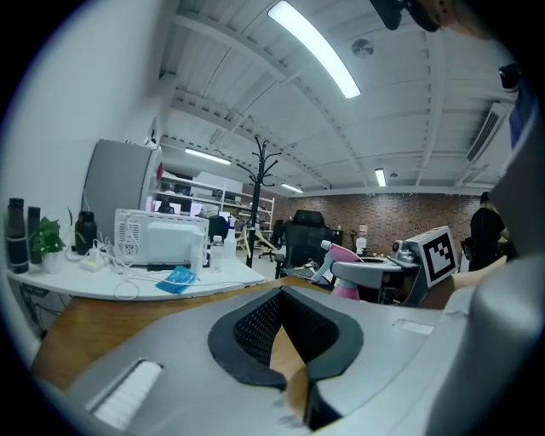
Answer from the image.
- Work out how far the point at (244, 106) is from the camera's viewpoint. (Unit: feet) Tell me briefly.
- Close to 5.5 ft.
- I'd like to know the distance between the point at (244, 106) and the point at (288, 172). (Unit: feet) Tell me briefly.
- 8.8 ft or so.
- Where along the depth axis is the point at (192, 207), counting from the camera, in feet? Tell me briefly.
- 8.7 ft.
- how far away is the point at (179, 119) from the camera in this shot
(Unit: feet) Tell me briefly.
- It's roughly 6.2 ft from the lens.
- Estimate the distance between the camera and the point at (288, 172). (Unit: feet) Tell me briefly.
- The camera is 13.8 ft from the point at (288, 172).
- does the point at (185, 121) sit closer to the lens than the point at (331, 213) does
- yep
